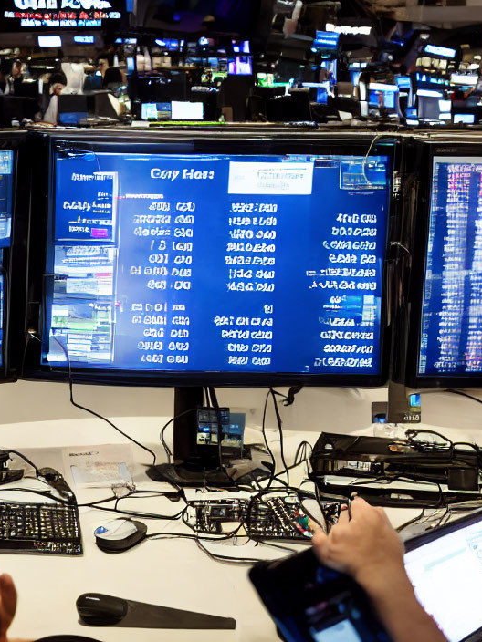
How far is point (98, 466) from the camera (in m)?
1.796
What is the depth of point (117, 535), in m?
1.476
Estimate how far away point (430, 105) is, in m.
9.070
